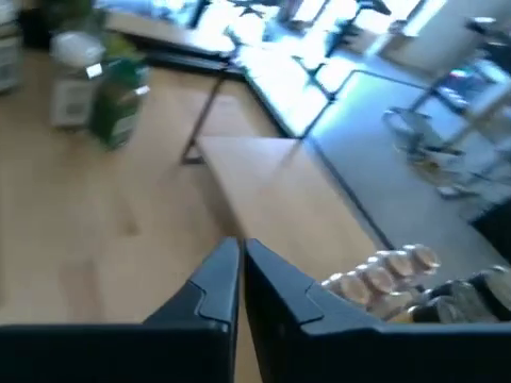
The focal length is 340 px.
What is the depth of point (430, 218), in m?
2.418
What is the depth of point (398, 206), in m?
2.338
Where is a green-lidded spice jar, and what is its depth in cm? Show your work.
Position in the image: (122, 90)
Opposite edges: (105, 144), (133, 60)
Apparent size = sqrt((133 - 105)**2 + (144 - 60)**2) = 89 px
True size ~ 10.5 cm
Distance from the camera = focal length * true size / apparent size = 340 * 10.5 / 89 = 40.1 cm
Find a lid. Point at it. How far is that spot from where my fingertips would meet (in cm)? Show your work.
Where the fingertips would meet: at (242, 250), depth ~ 10.9 cm
Lid: at (78, 49), depth ~ 36.3 cm
Ahead = object depth - fingertip depth = 36.3 - 10.9 = 25.4 cm
Right of the fingertips ~ -14.9 cm
Down from the fingertips ~ -17.0 cm
Straight-line distance = sqrt(ahead**2 + right**2 + down**2) = sqrt(25.4**2 + (-14.9)**2 + (-17.0)**2) = 34.0 cm
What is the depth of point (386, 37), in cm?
378.4
